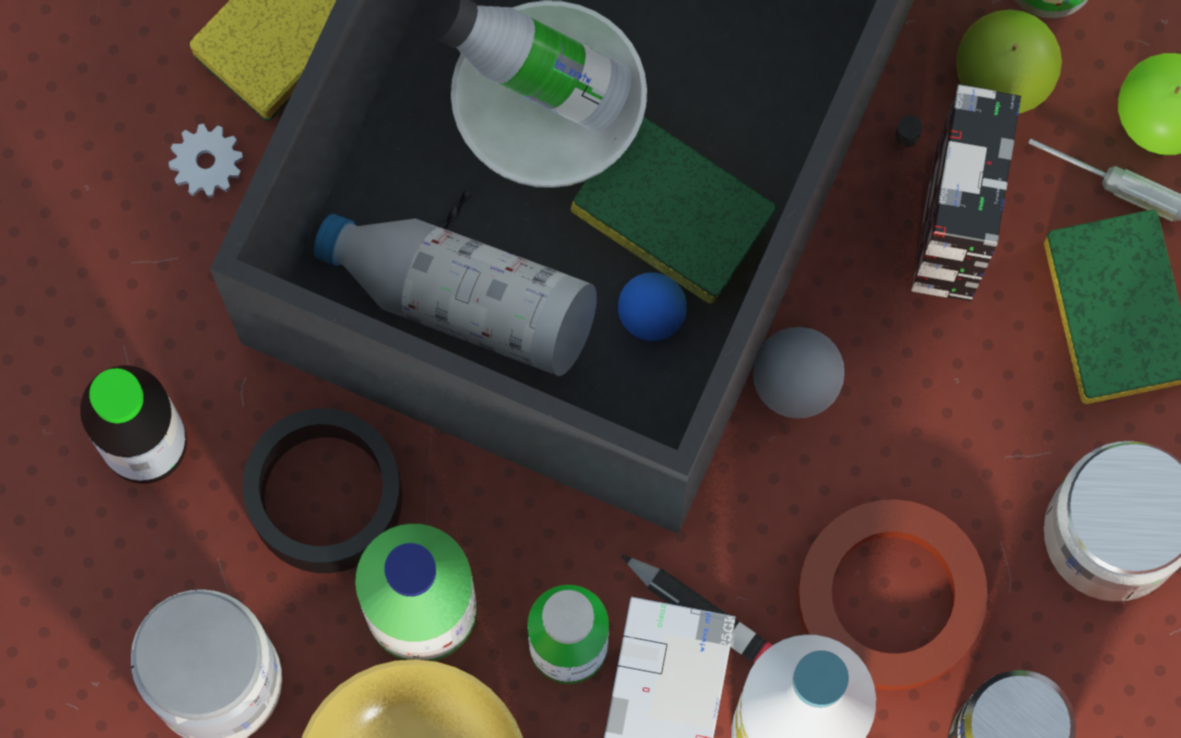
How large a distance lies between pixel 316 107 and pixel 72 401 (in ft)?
0.94

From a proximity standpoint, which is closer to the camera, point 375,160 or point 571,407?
point 571,407

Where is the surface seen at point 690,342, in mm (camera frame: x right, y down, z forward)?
(63, -17, 2571)

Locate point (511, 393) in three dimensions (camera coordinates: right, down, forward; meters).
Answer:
(-0.045, 0.014, 2.344)

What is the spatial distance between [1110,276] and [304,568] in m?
0.54

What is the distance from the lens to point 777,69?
2605mm

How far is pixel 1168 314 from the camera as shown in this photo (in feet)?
8.38

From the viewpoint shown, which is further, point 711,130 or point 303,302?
point 711,130

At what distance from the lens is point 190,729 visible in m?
2.43

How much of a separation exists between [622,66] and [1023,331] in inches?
12.04

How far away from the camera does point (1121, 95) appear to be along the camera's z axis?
2569mm

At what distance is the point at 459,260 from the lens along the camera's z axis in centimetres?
250.7

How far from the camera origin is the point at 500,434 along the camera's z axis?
2.48 m

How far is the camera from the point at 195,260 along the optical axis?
258.3 cm

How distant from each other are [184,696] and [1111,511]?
563mm

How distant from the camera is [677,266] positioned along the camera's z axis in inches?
99.35
